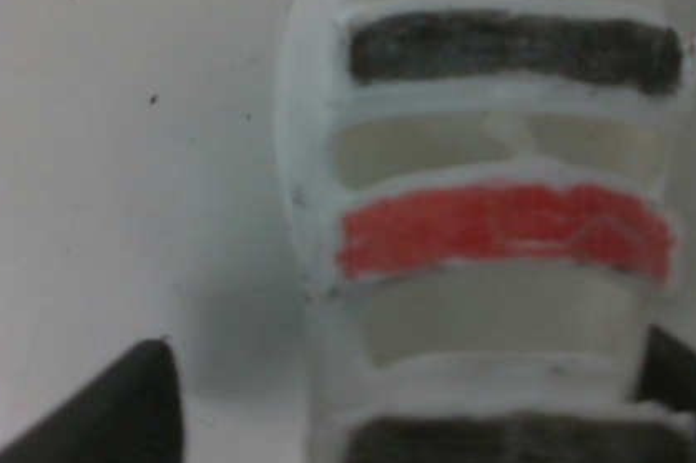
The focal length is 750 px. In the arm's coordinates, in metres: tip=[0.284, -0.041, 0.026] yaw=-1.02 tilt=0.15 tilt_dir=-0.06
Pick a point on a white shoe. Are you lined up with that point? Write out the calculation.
White shoe: pixel (497, 233)
Going straight down, the gripper lands at: (392, 337)
Error right in the picture ≈ 0.009 m
Error up in the picture ≈ 0.032 m
Picture right, in the arm's axes = (cos(yaw), sin(yaw)) = (cos(-1.02), sin(-1.02)) = (0.523, -0.852)
Picture up, in the arm's axes = (-sin(yaw), cos(yaw)) = (0.852, 0.523)
Move = error right × picture right + error up × picture up = 0.009 × (0.523, -0.852) + 0.032 × (0.852, 0.523) = (0.032, 0.009) m
Target = tip + move = (0.284, -0.041) + (0.032, 0.009) = (0.316, -0.032) m
Distance to move = √(0.032² + 0.009²) = 0.033 m
Lined up (within 0.02 m)? 0.033 ≥ 0.02, so no
